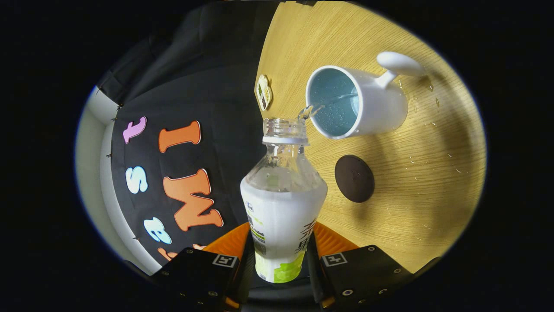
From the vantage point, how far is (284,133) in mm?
92

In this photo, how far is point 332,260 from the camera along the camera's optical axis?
0.062 m

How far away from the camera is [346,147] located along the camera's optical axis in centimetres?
24.1

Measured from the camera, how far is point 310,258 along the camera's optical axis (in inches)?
2.94

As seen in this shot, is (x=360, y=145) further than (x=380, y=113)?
Yes

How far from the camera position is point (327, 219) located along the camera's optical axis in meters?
0.376

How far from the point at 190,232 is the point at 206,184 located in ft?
1.110

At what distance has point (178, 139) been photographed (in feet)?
2.069

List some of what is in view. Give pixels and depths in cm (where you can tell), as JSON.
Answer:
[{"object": "cup", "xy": [357, 101]}, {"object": "bottle", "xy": [281, 204], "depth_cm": 7.8}, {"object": "dark round coaster", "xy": [354, 179], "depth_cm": 23.9}, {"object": "wooden table", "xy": [433, 186]}]

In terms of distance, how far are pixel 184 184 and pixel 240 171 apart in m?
0.318

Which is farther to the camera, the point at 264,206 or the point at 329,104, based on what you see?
the point at 329,104

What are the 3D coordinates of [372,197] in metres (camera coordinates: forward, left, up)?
(0.209, -0.165, -0.074)

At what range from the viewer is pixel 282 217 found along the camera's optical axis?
81 mm

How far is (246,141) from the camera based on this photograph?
715mm

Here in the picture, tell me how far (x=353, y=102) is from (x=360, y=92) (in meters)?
0.093

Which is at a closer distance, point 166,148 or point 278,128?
point 278,128

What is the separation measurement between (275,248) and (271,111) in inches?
23.27

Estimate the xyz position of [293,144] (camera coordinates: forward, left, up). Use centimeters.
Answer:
(9.1, -0.8, 1.3)
